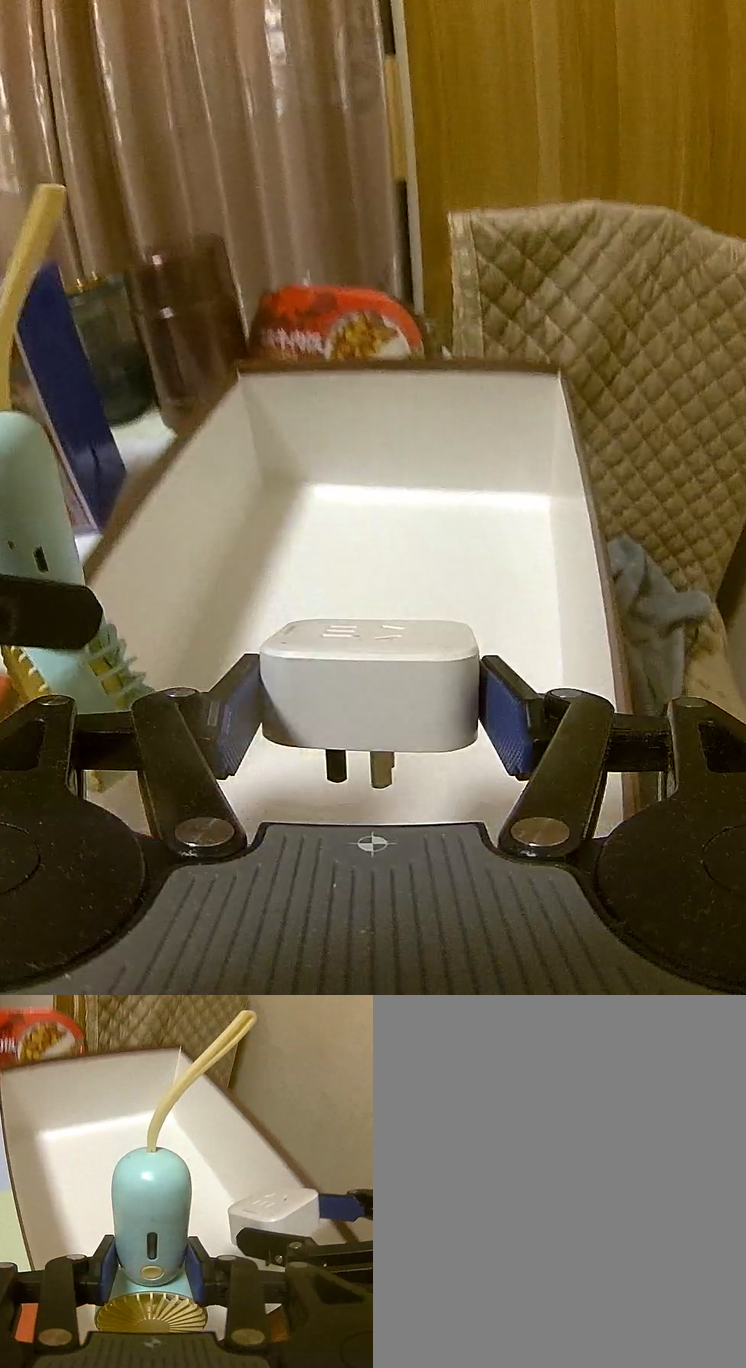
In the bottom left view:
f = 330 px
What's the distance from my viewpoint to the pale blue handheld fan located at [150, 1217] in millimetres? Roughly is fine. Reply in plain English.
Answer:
The camera is 115 millimetres from the pale blue handheld fan located at [150, 1217].
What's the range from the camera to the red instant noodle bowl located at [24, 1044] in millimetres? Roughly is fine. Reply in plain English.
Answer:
421 millimetres from the camera.
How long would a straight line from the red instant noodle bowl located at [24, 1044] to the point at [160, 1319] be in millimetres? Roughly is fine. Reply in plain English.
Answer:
approx 460 millimetres
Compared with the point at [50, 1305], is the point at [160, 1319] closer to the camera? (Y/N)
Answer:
N.
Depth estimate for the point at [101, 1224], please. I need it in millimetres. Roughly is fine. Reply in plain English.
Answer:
Estimated at 348 millimetres.
